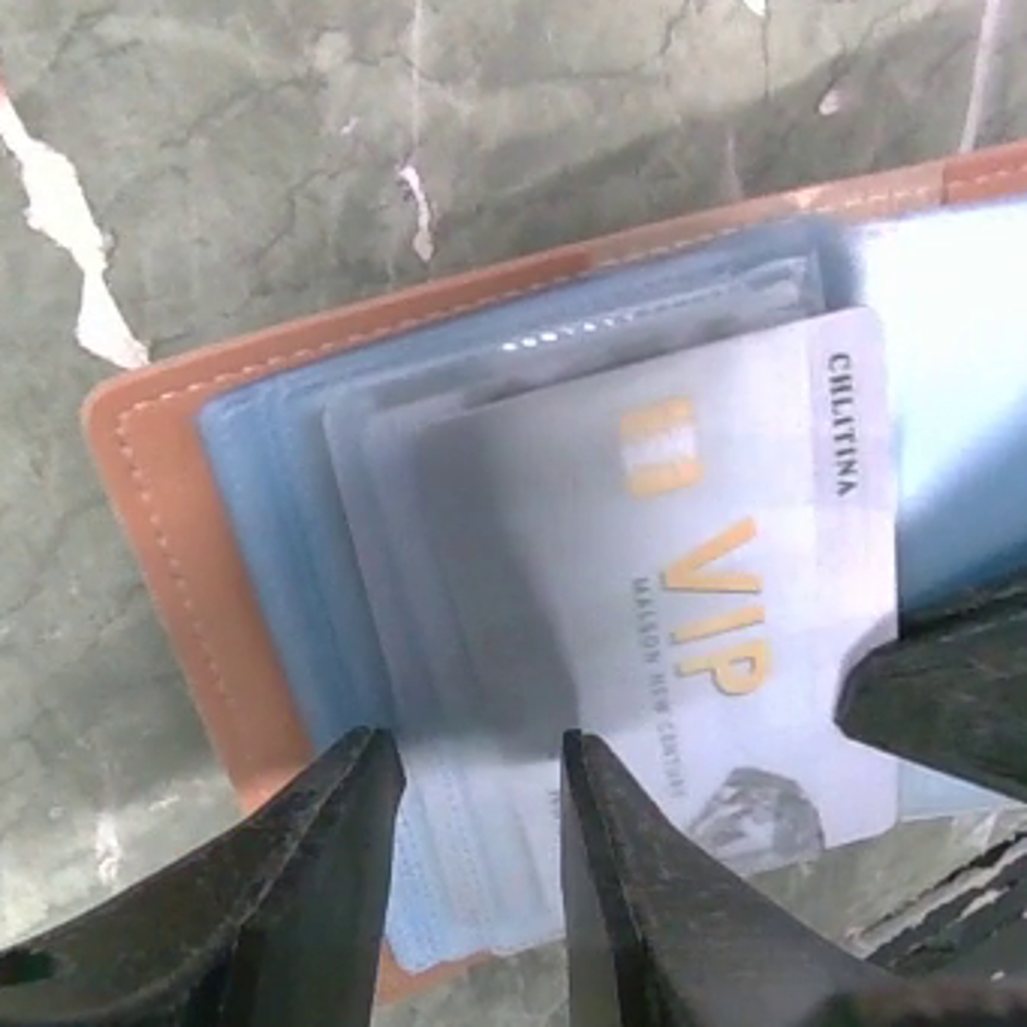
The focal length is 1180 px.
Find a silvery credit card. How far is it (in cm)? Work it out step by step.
Pixel: (661, 534)
Endpoints: (460, 635), (896, 576)
Span in pixels = sqrt((896 - 460)**2 + (635 - 576)**2) = 440 px
Physical span ~ 5.5 cm
Distance from the camera = focal length * physical span / span in pixels = 1180 * 5.5 / 440 = 14.8 cm
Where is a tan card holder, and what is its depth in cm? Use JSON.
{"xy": [140, 420], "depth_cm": 12.9}
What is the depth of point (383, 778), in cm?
14.0
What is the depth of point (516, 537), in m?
0.138
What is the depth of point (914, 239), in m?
0.128
